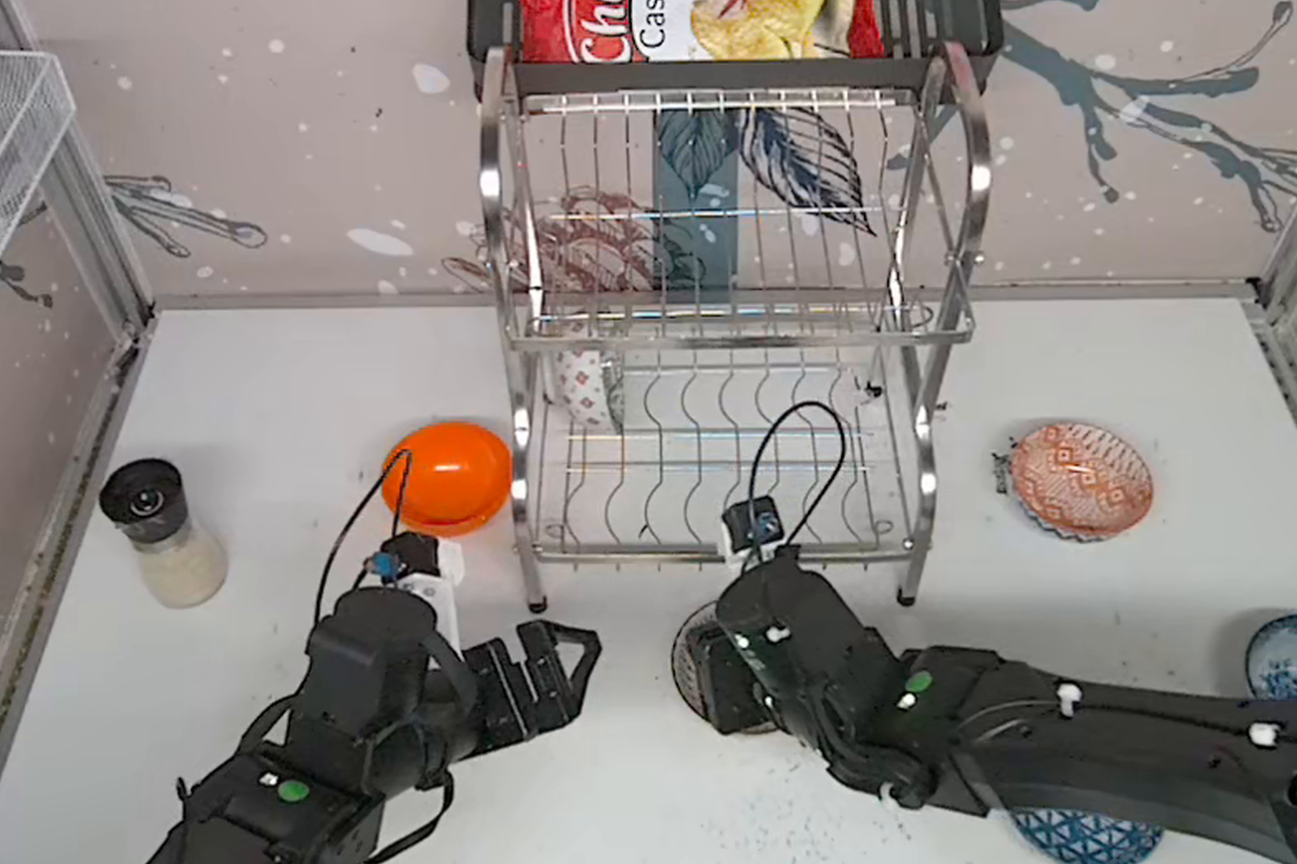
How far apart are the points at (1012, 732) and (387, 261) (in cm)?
86.4
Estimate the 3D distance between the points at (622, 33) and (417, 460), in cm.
40.0
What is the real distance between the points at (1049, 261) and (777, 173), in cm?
32.2
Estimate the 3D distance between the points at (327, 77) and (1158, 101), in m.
0.77
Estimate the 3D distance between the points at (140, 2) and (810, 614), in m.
0.79
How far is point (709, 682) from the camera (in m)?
0.78
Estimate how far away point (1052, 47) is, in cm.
109.1
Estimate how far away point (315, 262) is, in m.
1.27
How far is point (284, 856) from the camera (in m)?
0.58
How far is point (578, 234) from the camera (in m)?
1.24
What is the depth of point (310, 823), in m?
0.60
